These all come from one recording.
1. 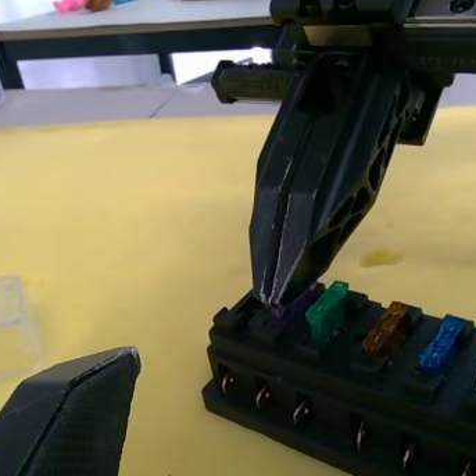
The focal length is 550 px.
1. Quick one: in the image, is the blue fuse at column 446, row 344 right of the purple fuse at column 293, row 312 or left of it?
right
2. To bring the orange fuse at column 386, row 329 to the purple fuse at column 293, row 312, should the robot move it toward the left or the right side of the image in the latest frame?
left
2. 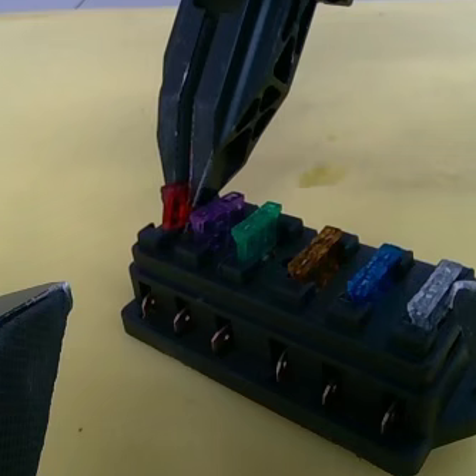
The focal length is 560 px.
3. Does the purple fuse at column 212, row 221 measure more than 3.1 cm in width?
no
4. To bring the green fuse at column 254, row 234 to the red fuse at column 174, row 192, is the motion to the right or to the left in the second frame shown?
left
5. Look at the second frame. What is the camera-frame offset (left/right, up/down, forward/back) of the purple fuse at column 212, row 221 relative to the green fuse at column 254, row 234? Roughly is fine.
1 cm left, then 0 cm up, then 1 cm forward
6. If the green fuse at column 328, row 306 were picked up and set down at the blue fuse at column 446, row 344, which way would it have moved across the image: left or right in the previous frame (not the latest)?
right
